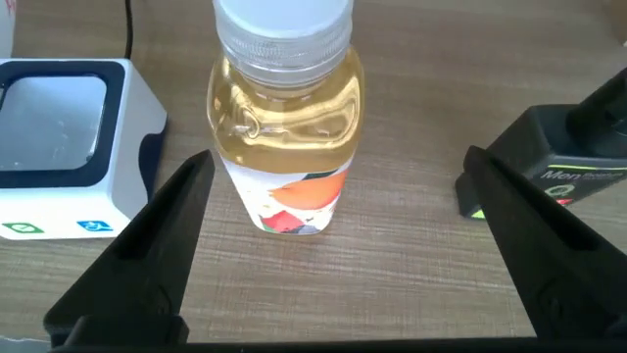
Operator: In three-dimensional space, how far apart are the spot at (144, 232) and the bottle at (284, 127)? Use a full sentence.
Robot: The distance separating the spot at (144, 232) and the bottle at (284, 127) is roughly 54 mm.
Operator: Please report the distance between the lens and the bottle at (284, 127). Use a full sentence.
Robot: The bottle at (284, 127) has a depth from the camera of 111 mm.
Operator: Along the viewing direction, how far away is the spot at (264, 164)? Use a full sentence.
Robot: The camera's distance to the spot at (264, 164) comes out to 121 mm.
Operator: For this image, determine the depth of the spot at (410, 228). Use a full sentence.
Robot: The distance between the lens and the spot at (410, 228) is 248 mm.
